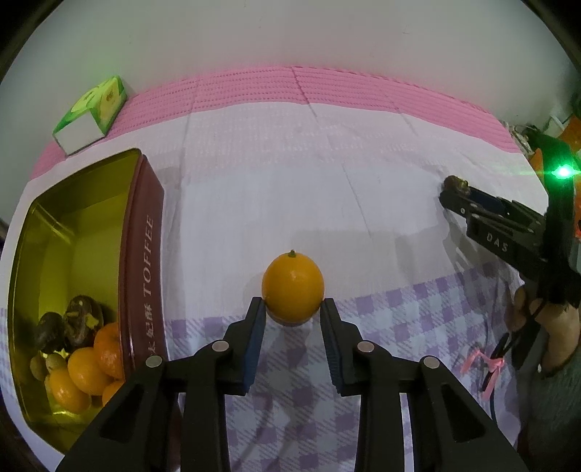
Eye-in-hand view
The orange less wide than 47 millimeters? Return JSON. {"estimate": true}
Estimate the distance that separates the cloth at (x=271, y=182) and the orange at (x=291, y=287). [mm] Return JSON. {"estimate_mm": 109}
depth from camera for the toffee tin
[mm] Return JSON. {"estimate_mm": 115}
